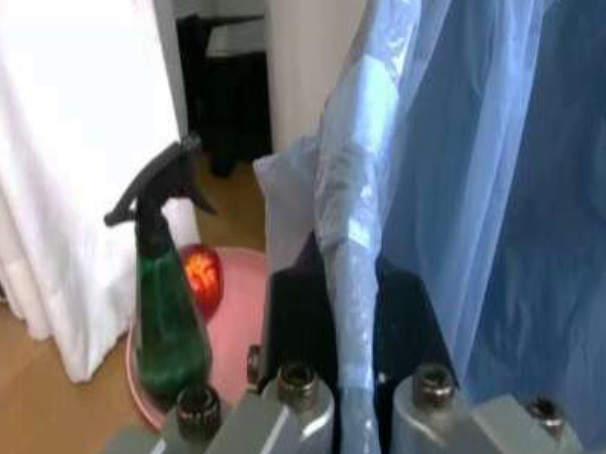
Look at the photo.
The point at (241,126) is farther from the camera than the point at (118,229) by 23.9 cm.
The point at (285,18) is farther from the camera than the point at (435,374) by 38.7 cm.
Measured point to point, the point at (435,374) and the point at (126,256) are 49.5 cm apart.
